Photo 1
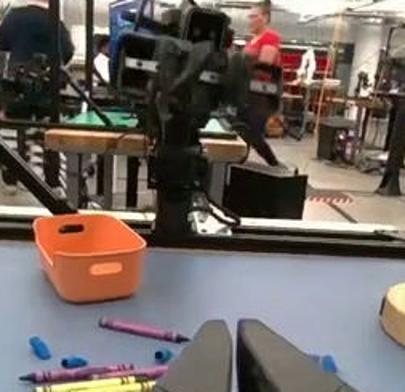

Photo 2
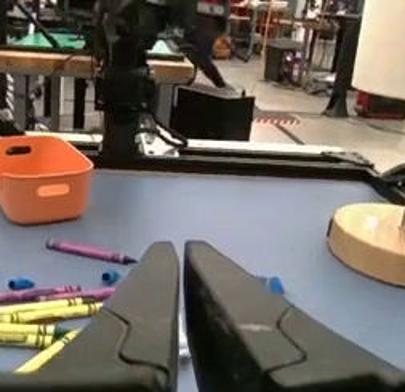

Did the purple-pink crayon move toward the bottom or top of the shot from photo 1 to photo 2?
top
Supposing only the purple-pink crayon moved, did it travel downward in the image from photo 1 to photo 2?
no
